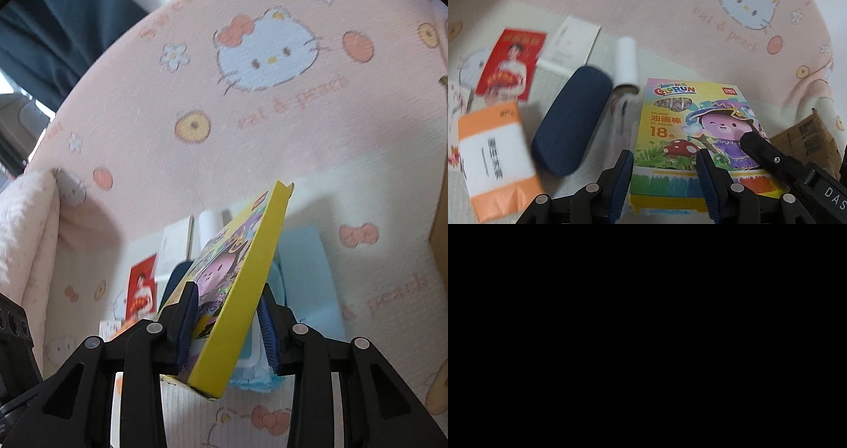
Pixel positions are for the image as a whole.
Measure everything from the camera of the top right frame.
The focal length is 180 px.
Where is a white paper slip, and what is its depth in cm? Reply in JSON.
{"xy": [572, 39], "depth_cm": 25.6}
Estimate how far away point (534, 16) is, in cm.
23.5
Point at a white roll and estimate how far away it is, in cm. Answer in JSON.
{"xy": [627, 63], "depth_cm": 26.8}
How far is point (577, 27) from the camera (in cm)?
27.2
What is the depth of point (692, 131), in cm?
15.7
